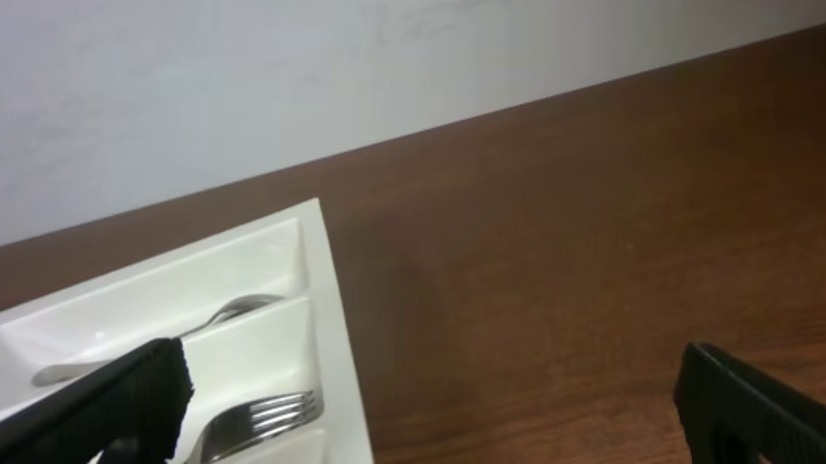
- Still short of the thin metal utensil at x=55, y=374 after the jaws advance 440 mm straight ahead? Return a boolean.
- False
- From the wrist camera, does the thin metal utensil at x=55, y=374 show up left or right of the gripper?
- Left
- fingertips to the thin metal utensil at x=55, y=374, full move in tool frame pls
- Left: 279 mm / down: 220 mm / forward: 209 mm
